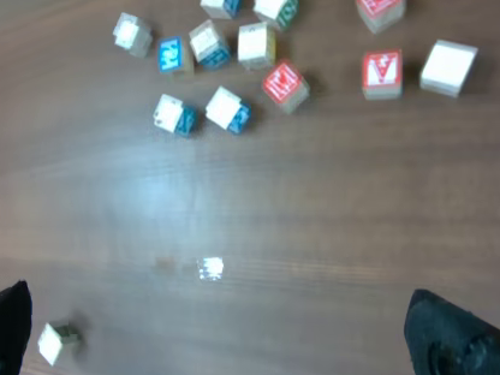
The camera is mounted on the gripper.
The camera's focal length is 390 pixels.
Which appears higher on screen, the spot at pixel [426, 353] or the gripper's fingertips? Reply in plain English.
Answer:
The gripper's fingertips are higher in the frame.
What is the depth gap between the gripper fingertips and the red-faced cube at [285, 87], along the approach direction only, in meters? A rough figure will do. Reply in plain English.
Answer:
The along-axis distance from the fingertips to the red-faced cube at [285, 87] works out to 0.30 meters.
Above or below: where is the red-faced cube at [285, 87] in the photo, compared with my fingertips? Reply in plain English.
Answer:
In the photo, the red-faced cube at [285, 87] is above the fingertips.
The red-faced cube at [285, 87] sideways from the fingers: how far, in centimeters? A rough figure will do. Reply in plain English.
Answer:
I need to move sideways to line up with the red-faced cube at [285, 87], and the move is 6 centimeters to the right.
